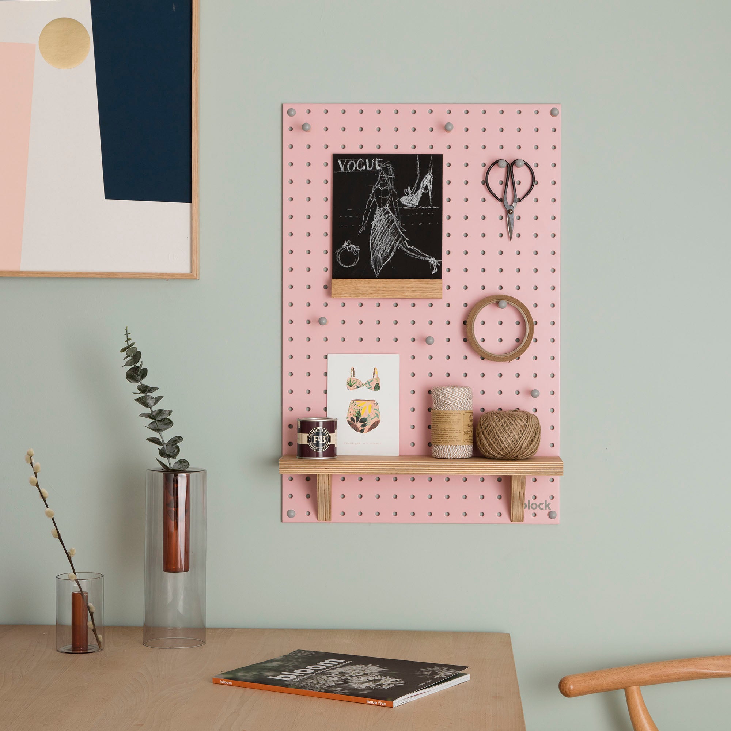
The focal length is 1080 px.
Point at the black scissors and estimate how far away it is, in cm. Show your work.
Pixel: (505, 189)
Endpoints: (509, 239), (510, 162)
Size in the image = sqrt((510 - 509)**2 + (239 - 162)**2) = 77 px
Actual size ~ 10.9 cm
Depth = focal length * actual size / size in the image = 1080 * 10.9 / 77 = 152.9 cm
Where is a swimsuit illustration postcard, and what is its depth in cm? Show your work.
Pixel: (364, 402)
Endpoints: (357, 353), (372, 454)
Size in the image = sqrt((372 - 357)**2 + (454 - 353)**2) = 102 px
Actual size ~ 14.4 cm
Depth = focal length * actual size / size in the image = 1080 * 14.4 / 102 = 152.5 cm
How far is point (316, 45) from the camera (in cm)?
153.2
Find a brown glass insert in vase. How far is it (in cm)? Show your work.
Pixel: (175, 522)
Endpoints: (175, 472), (176, 573)
Size in the image = sqrt((176 - 175)**2 + (573 - 472)**2) = 101 px
Actual size ~ 13.5 cm
Depth = focal length * actual size / size in the image = 1080 * 13.5 / 101 = 144.4 cm
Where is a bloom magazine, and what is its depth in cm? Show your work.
Pixel: (347, 678)
Endpoints: (215, 676), (468, 678)
Size in the image = sqrt((468 - 215)**2 + (678 - 676)**2) = 253 px
Actual size ~ 30.9 cm
Depth = focal length * actual size / size in the image = 1080 * 30.9 / 253 = 131.9 cm
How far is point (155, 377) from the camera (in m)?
1.545
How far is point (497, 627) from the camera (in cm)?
152.6
